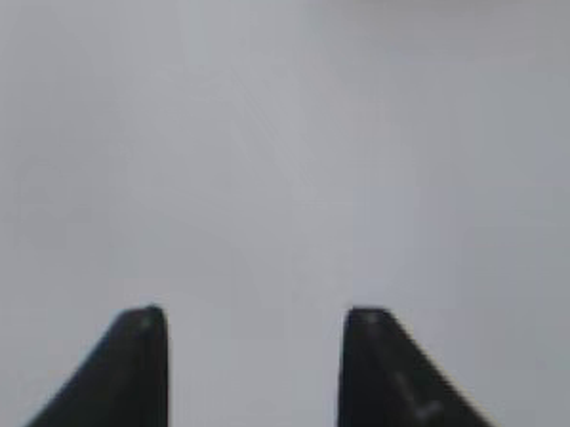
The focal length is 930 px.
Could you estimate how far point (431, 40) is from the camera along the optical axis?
0.43 m

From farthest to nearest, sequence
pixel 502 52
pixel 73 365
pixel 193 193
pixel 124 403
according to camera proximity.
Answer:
1. pixel 502 52
2. pixel 193 193
3. pixel 73 365
4. pixel 124 403

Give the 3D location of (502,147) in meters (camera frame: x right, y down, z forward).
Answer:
(0.088, -0.027, 0.387)

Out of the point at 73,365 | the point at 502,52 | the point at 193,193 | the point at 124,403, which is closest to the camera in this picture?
the point at 124,403

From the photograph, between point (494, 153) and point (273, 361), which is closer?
point (273, 361)

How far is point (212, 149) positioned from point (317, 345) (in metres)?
0.10

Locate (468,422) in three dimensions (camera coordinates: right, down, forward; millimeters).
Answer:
(17, 20, 93)

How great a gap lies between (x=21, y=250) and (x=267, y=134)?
110mm

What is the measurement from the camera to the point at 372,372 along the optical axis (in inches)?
3.97

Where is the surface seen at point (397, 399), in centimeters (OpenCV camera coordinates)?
(1.1, 1.8, 9.6)

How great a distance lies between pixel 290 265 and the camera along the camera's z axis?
348 millimetres

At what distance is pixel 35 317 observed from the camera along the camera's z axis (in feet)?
1.09

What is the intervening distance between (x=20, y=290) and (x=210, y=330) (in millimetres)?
71

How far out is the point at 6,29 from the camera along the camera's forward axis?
0.42 meters

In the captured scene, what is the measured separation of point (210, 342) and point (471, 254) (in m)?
0.10

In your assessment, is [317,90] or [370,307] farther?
[317,90]

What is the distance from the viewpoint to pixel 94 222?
1.172ft

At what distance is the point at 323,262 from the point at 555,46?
161 mm

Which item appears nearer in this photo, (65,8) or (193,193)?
(193,193)

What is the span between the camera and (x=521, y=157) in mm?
384

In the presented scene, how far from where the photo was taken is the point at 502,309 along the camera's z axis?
34.0cm

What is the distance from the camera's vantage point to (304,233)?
0.36 m

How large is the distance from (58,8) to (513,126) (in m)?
0.21
